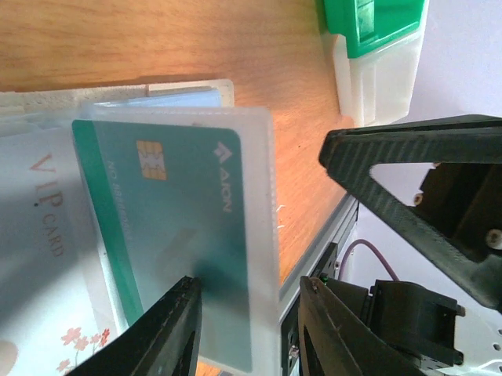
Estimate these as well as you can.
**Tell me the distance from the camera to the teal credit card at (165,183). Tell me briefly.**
About 8.3 centimetres.

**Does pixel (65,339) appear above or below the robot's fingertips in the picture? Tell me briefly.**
In the picture, pixel (65,339) is below the robot's fingertips.

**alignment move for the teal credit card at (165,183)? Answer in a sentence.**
I'd say 2.3 centimetres left and 3.6 centimetres up.

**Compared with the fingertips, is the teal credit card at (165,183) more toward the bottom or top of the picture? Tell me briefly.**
The teal credit card at (165,183) is nearer the top of the picture than the fingertips.

